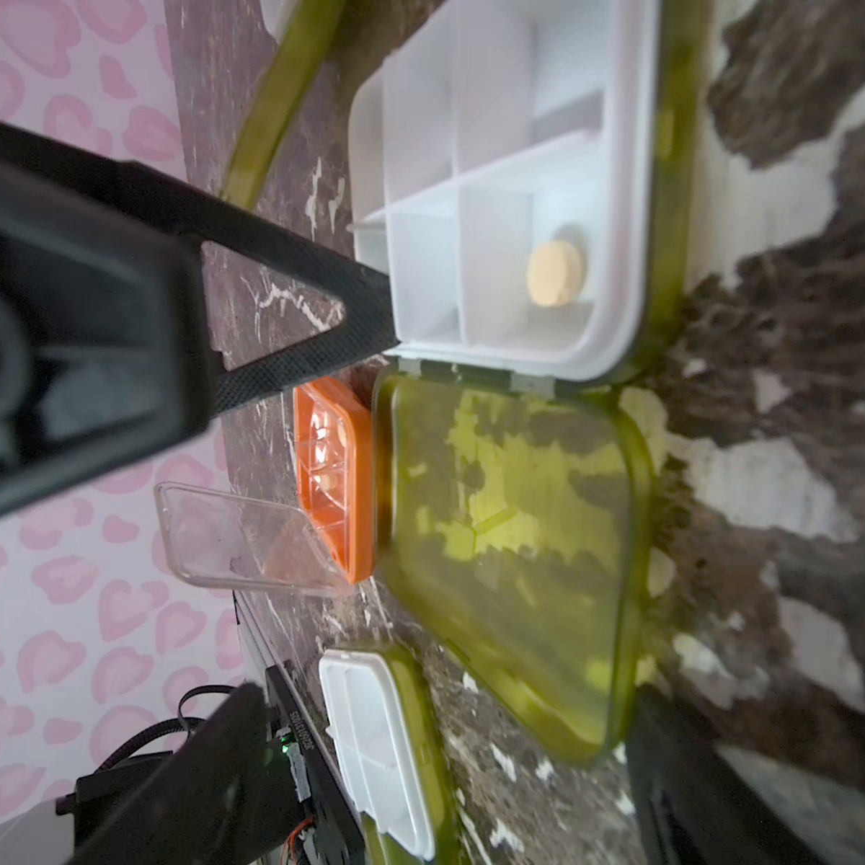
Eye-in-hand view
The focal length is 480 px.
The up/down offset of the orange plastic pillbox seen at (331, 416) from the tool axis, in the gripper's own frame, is 0.013 m up.
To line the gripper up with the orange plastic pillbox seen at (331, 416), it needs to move 0.041 m left.
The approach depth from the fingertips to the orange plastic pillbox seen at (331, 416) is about 0.101 m.
